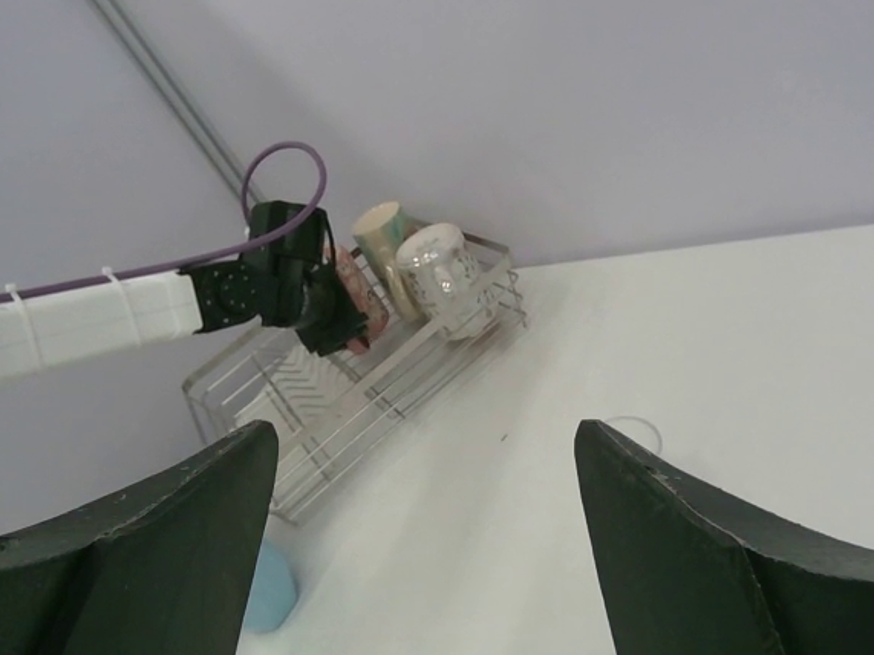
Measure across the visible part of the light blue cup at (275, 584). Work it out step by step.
True span: about 6.9 cm
Opposite edges: (264, 631), (283, 555)
Span in the image = sqrt((283 - 264)^2 + (631 - 555)^2) = 78 px
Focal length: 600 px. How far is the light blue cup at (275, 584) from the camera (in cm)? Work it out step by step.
Depth = focal length * true span / span in the image = 600 * 6.9 / 78 = 53.1 cm
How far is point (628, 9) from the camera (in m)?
0.567
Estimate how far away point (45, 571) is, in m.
0.062
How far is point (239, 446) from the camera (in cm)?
12.1
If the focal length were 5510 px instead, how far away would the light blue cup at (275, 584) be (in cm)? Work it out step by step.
Depth = focal length * true span / span in the image = 5510 * 6.9 / 78 = 487.4 cm
